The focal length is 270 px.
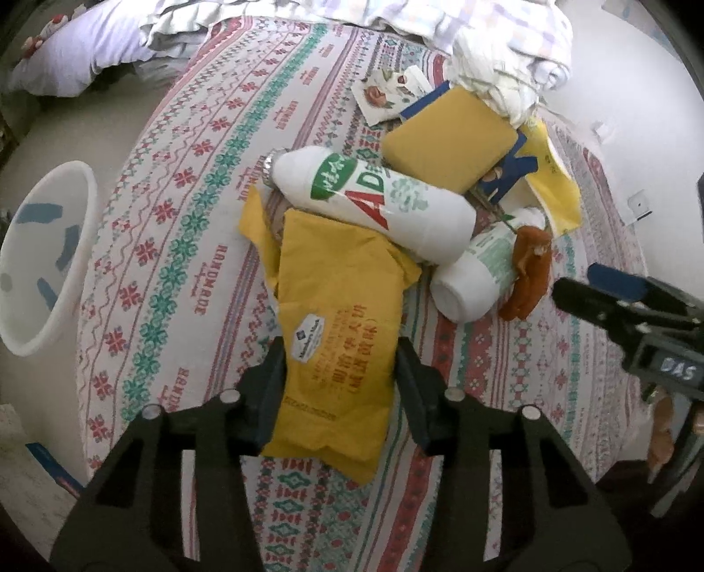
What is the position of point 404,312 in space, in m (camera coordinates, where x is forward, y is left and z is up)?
(0.147, -0.035, -0.020)

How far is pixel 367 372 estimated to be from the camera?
106 millimetres

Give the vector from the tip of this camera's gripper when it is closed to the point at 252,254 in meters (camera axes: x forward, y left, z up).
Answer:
(0.011, 0.048, 0.047)

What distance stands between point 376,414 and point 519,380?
114 millimetres

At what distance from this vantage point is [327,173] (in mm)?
124

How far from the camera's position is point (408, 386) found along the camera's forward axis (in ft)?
0.30

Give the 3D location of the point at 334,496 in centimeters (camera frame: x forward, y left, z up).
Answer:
(10.7, 0.4, -11.5)

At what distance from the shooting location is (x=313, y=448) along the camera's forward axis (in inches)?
3.90

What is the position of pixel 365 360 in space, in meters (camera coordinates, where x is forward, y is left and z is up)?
(0.107, -0.010, -0.034)

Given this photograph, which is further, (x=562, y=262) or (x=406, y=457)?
(x=562, y=262)

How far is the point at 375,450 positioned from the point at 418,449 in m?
0.04

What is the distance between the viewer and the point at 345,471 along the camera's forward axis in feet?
0.34

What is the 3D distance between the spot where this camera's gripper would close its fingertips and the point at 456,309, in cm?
6.5

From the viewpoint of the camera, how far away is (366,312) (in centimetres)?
11.3

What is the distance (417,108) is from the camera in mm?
180

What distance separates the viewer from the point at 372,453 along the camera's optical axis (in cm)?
9.9

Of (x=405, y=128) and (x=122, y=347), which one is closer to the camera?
(x=122, y=347)

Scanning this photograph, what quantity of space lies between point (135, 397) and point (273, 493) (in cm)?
8.8

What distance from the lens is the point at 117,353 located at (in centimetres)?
10.8

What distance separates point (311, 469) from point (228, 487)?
0.282ft

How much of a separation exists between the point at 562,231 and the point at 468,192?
0.08 m

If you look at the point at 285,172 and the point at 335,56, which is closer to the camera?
the point at 285,172

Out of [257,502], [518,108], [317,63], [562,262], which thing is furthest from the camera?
[317,63]

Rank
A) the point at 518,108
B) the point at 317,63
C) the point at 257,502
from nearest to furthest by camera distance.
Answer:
1. the point at 257,502
2. the point at 518,108
3. the point at 317,63

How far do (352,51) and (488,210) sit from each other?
0.786 ft

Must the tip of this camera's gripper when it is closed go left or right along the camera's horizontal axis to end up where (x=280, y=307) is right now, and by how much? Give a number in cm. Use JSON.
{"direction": "left", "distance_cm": 2.7}

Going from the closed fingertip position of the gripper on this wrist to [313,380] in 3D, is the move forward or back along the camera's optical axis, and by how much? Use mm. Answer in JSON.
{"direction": "back", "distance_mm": 24}
